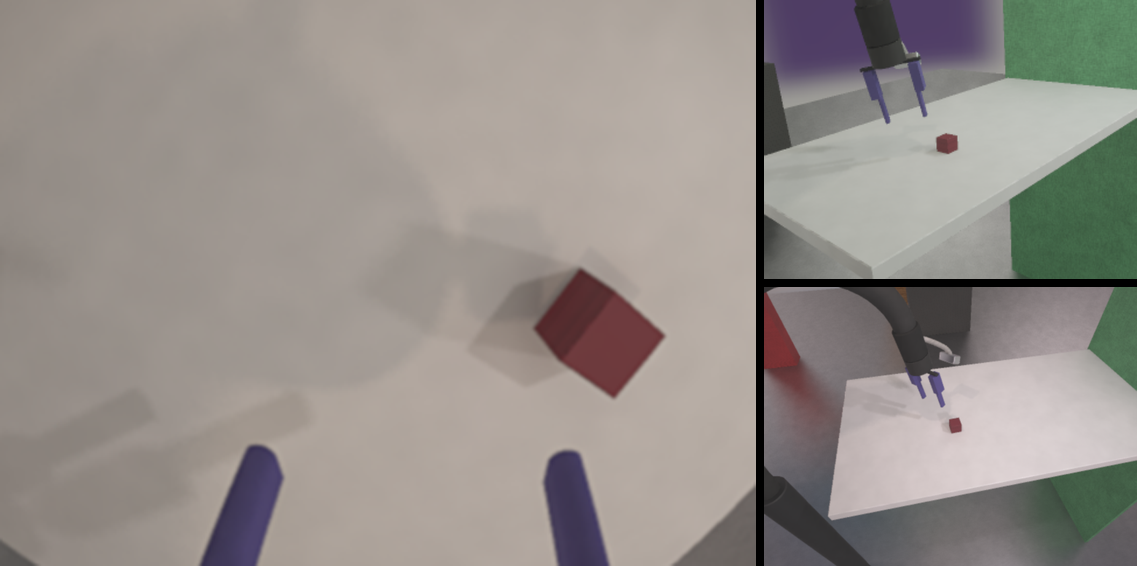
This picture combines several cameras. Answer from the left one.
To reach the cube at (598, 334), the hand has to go right.
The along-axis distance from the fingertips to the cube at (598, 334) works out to 5.9 cm.
